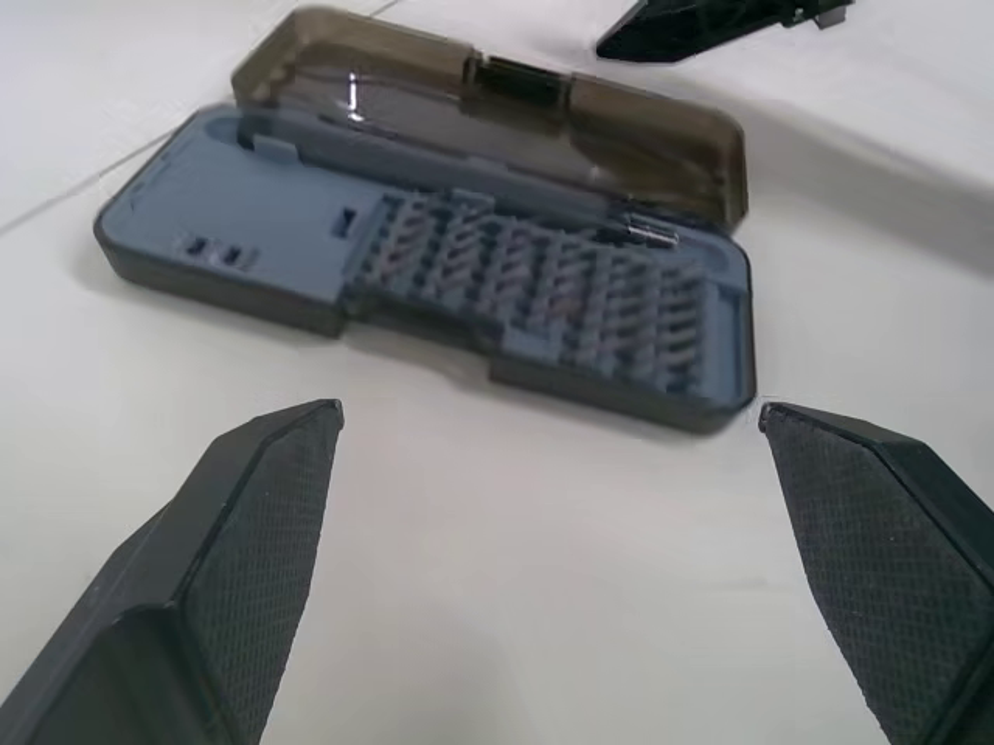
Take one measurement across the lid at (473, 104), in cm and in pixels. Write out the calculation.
True size ≈ 21.7 cm
Opposite edges: (256, 48), (745, 174)
Apparent size = sqrt((745 - 256)^2 + (174 - 48)^2) = 505 px
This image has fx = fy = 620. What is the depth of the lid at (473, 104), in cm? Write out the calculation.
Depth = focal length * true size / apparent size = 620 * 21.7 / 505 = 26.6 cm
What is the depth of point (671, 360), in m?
0.185
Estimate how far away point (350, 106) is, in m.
0.257
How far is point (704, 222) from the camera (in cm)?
22.7
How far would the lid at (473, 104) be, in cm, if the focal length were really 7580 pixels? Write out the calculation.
Depth = focal length * true size / apparent size = 7580 * 21.7 / 505 = 325.7 cm
